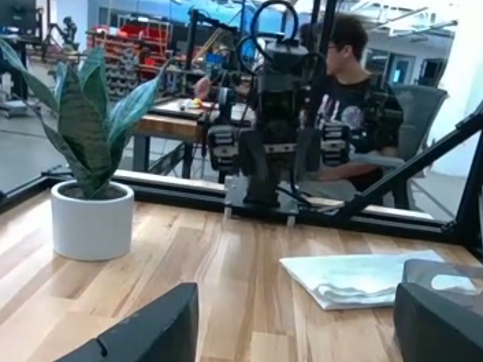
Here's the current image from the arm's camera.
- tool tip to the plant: 0.441 meters
